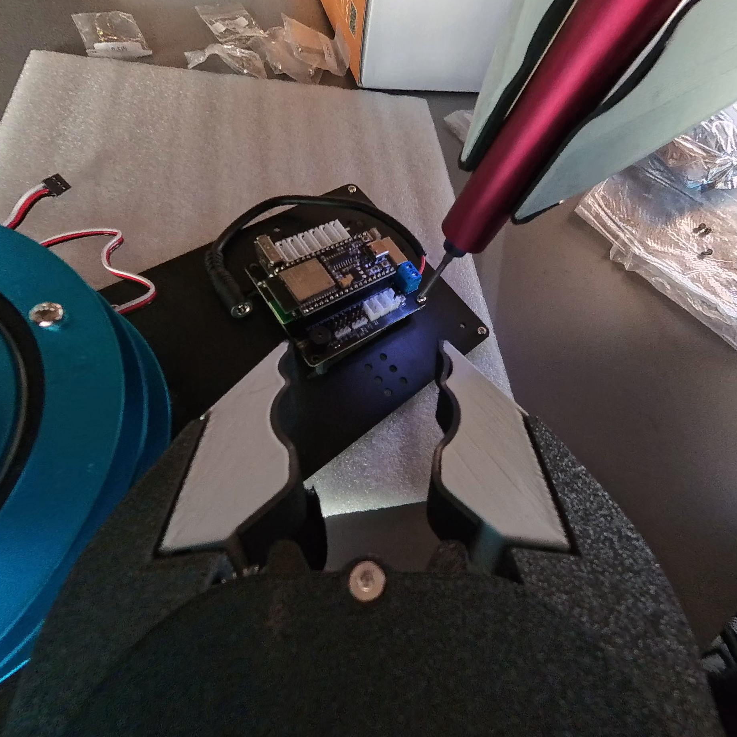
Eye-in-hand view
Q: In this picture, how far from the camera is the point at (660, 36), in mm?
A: 72 mm.
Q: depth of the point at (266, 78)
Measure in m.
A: 0.252 m.
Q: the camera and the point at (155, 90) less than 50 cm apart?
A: Yes.
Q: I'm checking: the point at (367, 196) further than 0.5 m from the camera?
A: No.
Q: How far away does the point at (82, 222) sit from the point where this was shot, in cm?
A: 17.8 cm.
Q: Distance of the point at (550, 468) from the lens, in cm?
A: 7.5 cm.
